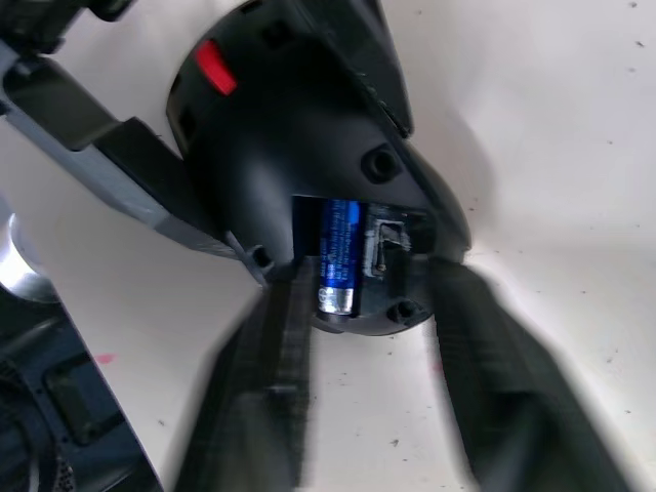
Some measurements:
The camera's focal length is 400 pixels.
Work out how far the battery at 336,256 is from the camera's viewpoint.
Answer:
10.8cm
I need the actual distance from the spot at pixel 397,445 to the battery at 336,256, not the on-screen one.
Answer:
7.0cm
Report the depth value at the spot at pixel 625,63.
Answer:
10.4cm
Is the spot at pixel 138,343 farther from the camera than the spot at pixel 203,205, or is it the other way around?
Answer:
the spot at pixel 138,343
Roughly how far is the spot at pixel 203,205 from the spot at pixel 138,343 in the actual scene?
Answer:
7.6cm
